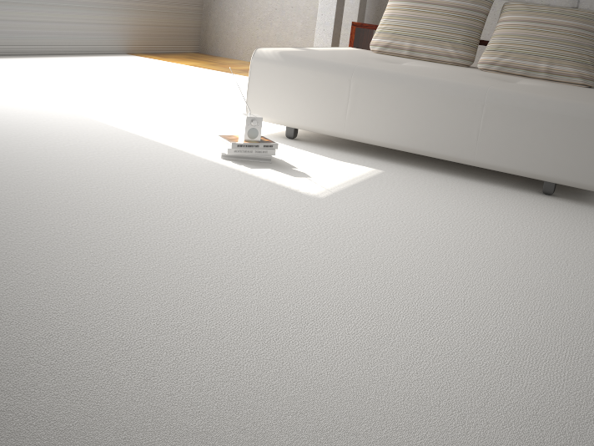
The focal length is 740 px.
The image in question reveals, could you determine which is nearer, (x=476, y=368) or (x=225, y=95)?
(x=476, y=368)

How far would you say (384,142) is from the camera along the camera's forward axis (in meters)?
4.14

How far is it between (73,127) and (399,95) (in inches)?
71.1

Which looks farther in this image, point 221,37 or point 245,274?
point 221,37

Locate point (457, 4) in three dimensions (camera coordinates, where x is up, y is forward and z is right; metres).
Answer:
(1.57, 5.18, 1.16)

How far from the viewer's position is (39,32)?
6.92 m

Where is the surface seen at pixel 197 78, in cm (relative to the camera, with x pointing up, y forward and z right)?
(133, 675, -92)

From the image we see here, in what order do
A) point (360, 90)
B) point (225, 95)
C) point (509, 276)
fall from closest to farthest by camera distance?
point (509, 276) < point (360, 90) < point (225, 95)

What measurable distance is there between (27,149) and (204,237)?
4.47 feet

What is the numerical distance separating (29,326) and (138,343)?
270 mm

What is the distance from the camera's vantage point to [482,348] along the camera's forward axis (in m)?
2.01

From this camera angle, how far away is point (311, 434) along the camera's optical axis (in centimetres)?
154

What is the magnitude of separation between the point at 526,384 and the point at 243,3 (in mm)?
7724

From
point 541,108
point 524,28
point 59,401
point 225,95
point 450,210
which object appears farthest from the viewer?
point 225,95

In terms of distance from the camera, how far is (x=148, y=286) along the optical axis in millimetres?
2149

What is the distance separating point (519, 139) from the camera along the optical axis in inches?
149

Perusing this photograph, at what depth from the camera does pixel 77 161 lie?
3383 mm

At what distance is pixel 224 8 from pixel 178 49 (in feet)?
2.54

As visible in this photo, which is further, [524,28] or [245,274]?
[524,28]

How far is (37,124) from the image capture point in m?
4.03

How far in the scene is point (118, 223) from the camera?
2.63 m

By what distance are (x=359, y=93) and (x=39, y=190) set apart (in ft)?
6.35

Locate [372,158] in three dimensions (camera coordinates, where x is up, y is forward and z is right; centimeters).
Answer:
(38, 425, 44)
